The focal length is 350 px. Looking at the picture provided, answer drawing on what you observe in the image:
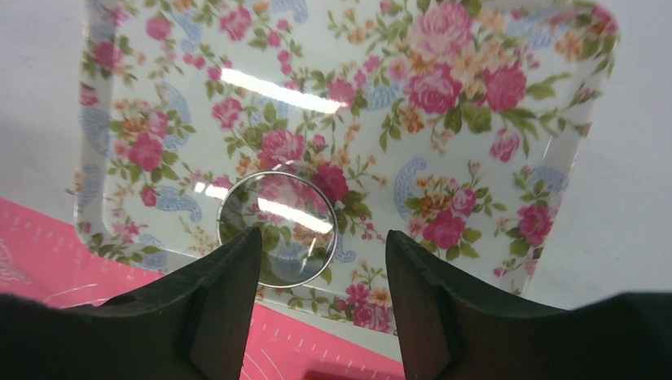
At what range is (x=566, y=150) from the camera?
202mm

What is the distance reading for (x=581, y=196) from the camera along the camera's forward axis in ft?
0.713

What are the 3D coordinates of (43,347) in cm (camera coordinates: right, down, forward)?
(-3.3, 1.7, 3.8)

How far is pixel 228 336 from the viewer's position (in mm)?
98

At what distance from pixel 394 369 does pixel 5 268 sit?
30.7cm

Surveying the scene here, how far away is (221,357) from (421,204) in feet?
0.529

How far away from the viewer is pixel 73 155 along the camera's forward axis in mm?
242

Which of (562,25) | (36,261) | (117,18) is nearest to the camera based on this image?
(562,25)

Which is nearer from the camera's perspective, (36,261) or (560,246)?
(560,246)

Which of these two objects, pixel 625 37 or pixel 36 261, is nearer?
pixel 625 37

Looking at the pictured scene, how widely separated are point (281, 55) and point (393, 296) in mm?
157

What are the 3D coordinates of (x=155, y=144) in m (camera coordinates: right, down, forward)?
(-0.119, -0.030, 0.232)

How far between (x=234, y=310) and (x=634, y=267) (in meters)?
0.249

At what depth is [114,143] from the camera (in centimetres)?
23.5

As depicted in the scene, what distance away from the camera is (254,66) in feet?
0.706

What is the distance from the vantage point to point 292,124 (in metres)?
0.221

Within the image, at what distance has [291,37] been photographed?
21.0cm

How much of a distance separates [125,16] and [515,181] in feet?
0.860

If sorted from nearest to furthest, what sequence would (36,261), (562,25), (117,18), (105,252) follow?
(562,25) < (117,18) < (105,252) < (36,261)

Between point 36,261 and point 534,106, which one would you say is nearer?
point 534,106

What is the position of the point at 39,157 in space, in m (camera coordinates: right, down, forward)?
(-0.211, -0.023, 0.244)

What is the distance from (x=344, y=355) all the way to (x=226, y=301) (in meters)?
0.187

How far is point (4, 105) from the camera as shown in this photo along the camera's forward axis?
238 mm
